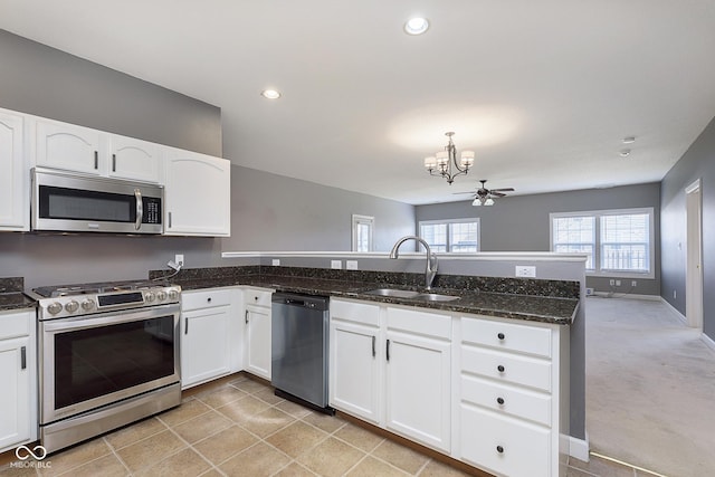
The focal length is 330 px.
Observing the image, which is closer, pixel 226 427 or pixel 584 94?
pixel 226 427

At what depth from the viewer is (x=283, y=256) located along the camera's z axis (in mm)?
3570

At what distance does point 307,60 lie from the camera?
8.20 feet

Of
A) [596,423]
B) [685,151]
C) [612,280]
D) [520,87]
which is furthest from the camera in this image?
[612,280]

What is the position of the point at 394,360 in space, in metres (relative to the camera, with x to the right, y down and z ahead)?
(0.23, 0.74, 2.03)

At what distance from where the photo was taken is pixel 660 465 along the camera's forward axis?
1870 millimetres

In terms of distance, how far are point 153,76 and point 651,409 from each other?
4.64 meters

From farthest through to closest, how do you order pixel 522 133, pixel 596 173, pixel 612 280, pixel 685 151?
pixel 612 280, pixel 596 173, pixel 685 151, pixel 522 133

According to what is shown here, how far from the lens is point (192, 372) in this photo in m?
2.65

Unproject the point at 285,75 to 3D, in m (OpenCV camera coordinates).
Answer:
(-0.58, -1.32, 2.70)

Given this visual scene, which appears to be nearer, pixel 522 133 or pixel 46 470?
pixel 46 470

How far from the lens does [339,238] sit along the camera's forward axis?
768 centimetres

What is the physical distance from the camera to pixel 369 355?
215cm

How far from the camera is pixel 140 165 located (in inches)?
101

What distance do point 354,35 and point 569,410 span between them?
8.65 ft

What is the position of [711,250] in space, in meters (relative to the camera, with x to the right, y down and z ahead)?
(4.12, 0.14, 3.91)

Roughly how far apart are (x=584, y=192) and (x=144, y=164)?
29.5ft

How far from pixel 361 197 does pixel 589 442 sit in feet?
22.4

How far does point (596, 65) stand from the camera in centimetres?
253

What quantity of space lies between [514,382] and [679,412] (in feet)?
6.26

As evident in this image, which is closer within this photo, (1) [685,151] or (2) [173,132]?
(2) [173,132]

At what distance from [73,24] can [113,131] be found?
0.74m

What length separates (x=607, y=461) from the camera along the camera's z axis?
190 centimetres
